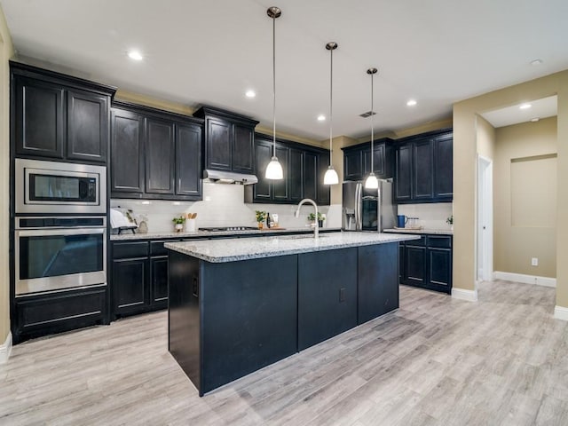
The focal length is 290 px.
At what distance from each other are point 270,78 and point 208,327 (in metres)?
2.90

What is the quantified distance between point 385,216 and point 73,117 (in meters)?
4.71

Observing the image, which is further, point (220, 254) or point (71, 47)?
point (71, 47)

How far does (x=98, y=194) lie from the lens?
3.07m

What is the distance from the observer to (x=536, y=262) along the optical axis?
4.87m

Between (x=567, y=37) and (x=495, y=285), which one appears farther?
(x=495, y=285)

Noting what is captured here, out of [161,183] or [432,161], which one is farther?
[432,161]

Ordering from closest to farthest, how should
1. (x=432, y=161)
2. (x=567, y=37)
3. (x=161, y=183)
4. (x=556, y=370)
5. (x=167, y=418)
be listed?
(x=167, y=418) → (x=556, y=370) → (x=567, y=37) → (x=161, y=183) → (x=432, y=161)

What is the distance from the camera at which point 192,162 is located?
163 inches

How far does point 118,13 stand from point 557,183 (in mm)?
4806

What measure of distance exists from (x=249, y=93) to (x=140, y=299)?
2.97m

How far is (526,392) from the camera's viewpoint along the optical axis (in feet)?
6.39

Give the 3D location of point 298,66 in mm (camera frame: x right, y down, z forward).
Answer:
(163, -1634, 3186)

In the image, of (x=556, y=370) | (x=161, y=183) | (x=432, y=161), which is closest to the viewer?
(x=556, y=370)

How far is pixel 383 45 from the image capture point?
280 centimetres

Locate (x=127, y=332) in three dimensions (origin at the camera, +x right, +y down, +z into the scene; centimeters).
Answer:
(-162, 124, 297)

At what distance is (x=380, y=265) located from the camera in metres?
3.29

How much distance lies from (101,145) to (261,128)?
2.85 meters

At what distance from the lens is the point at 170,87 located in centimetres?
372

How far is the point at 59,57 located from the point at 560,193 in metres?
5.72

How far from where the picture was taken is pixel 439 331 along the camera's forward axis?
9.68 feet

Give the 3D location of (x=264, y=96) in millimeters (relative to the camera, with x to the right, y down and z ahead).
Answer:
(-266, -1629, 3998)

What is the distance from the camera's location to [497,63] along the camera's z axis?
10.2ft
